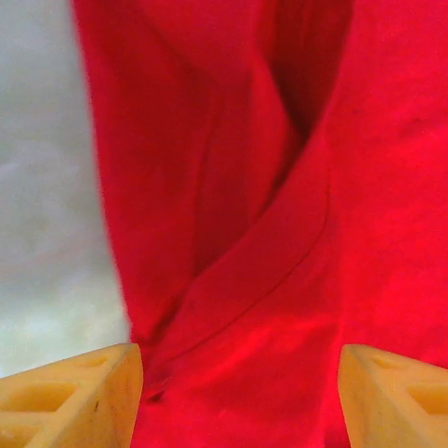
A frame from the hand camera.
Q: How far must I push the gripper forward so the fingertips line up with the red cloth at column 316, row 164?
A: 5.2 centimeters
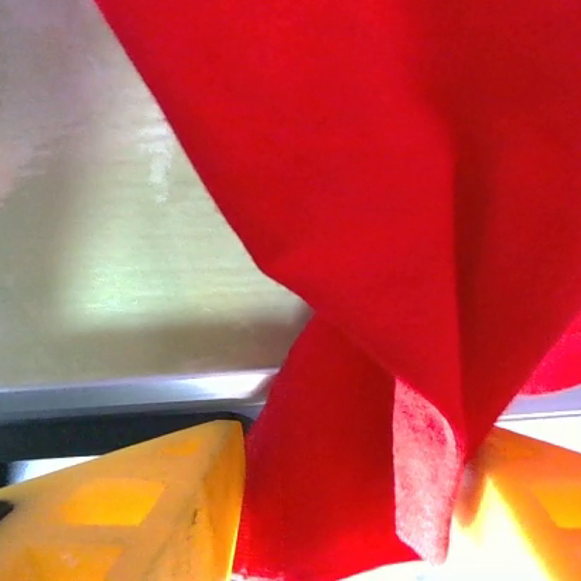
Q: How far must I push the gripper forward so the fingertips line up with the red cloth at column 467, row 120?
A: 1.5 centimeters
